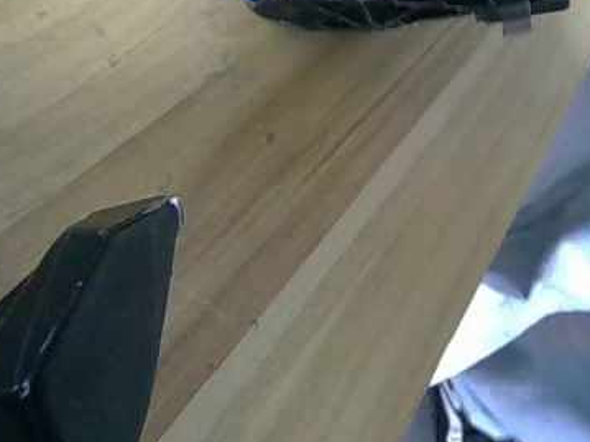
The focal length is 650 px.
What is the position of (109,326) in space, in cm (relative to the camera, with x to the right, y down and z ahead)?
(-2.1, 1.2, 7.7)

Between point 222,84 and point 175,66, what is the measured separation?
1.5cm

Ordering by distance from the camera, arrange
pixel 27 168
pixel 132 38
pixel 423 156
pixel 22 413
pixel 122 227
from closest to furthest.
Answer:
pixel 22 413
pixel 122 227
pixel 27 168
pixel 132 38
pixel 423 156

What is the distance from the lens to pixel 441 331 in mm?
207

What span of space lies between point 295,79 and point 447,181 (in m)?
0.068

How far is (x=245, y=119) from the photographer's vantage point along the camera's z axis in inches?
7.54

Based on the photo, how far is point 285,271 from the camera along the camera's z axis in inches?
7.18

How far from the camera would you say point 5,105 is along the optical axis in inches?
6.07

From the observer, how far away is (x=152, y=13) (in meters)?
0.185

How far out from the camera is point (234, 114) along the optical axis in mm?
190

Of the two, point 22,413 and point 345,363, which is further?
point 345,363

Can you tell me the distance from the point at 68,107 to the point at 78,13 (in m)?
0.029

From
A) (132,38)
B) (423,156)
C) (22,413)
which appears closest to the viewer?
(22,413)

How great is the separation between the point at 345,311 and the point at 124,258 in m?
0.115

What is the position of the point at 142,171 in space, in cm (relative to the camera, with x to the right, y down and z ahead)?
(-3.9, -1.3, 16.8)

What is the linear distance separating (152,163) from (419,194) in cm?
9.5

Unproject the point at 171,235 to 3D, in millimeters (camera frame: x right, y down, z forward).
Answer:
(-19, 2, 106)

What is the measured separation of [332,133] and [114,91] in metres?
0.070

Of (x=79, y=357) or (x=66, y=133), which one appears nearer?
(x=79, y=357)

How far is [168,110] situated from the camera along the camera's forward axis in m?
0.178

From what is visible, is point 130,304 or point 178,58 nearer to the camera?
point 130,304

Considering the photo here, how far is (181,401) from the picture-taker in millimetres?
155

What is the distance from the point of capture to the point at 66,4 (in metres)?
0.172
